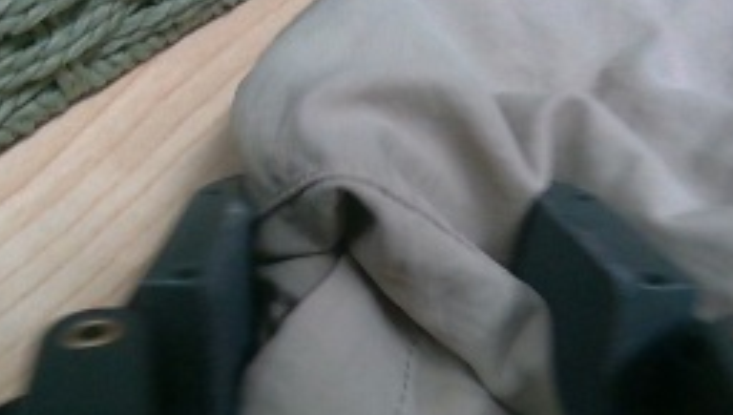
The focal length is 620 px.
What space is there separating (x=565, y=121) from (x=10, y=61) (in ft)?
0.323

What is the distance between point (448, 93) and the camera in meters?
0.101

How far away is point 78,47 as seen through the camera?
113mm

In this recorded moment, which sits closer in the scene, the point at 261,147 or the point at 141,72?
the point at 261,147

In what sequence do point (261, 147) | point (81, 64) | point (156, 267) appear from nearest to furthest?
point (156, 267), point (261, 147), point (81, 64)

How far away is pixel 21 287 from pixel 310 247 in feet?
0.171

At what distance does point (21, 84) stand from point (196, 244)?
0.188 ft

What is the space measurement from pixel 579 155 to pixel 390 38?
3.9 centimetres

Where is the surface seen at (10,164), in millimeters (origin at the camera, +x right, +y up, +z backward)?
(-68, 8, -114)

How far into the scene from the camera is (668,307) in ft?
0.240

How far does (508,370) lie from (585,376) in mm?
12

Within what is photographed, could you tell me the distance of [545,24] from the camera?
0.432 ft

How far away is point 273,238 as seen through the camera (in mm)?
95

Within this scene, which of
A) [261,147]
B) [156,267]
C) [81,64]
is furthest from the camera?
[81,64]

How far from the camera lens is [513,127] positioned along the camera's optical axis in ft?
0.356

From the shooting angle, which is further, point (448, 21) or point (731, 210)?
point (448, 21)

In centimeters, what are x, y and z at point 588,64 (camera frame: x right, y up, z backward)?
(4.5, 2.9, -12.8)

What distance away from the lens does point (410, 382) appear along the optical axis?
89 mm

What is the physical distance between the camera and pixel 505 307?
8.9 centimetres

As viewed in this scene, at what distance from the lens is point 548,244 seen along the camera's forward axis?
9.0 centimetres

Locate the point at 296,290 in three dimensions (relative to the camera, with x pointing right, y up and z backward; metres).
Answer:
(-0.011, -0.013, -0.093)

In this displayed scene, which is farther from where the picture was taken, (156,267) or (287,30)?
(287,30)
